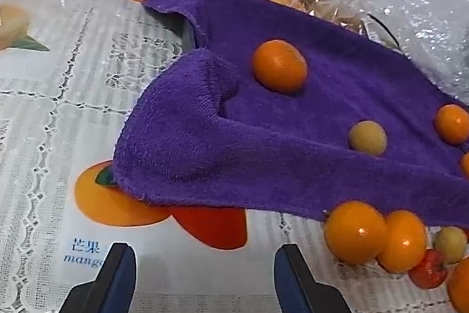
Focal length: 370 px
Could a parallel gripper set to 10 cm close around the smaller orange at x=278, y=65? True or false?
true

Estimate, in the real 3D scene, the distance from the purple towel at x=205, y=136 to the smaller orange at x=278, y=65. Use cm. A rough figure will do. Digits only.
11

